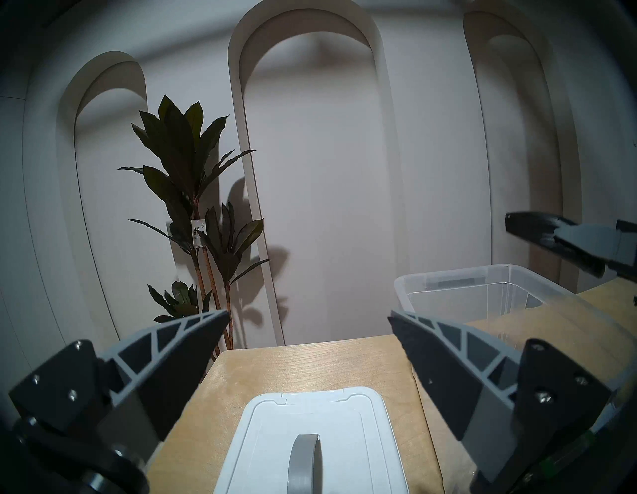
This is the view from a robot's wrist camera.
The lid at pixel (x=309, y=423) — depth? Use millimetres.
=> The camera is 310 mm from the lid at pixel (x=309, y=423).
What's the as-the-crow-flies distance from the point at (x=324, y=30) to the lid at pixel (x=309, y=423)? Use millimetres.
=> 1788 mm or so.
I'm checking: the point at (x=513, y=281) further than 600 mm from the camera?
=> nope
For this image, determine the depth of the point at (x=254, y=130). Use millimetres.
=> Roughly 1372 mm from the viewpoint.
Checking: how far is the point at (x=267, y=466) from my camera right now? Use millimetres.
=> Somewhere near 250 mm.
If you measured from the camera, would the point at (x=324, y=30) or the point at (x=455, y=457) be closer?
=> It looks like the point at (x=455, y=457) is nearer.
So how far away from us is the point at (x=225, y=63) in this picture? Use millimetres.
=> I'd estimate 1122 mm.
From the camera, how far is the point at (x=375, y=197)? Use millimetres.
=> The depth is 1430 mm.
